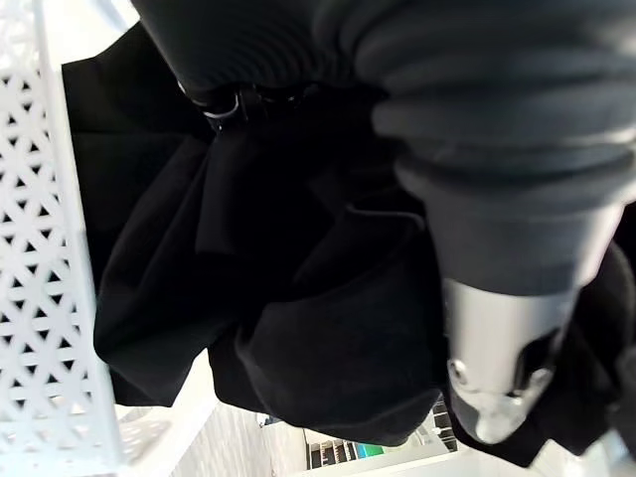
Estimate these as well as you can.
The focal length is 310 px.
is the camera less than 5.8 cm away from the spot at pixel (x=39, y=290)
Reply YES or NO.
NO
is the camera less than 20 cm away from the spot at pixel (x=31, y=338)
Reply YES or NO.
YES
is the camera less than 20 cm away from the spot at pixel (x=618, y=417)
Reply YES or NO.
YES
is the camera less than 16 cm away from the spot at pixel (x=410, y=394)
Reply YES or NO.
YES
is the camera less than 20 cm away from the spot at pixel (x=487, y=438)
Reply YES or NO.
YES
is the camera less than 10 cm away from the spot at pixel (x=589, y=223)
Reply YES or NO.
YES
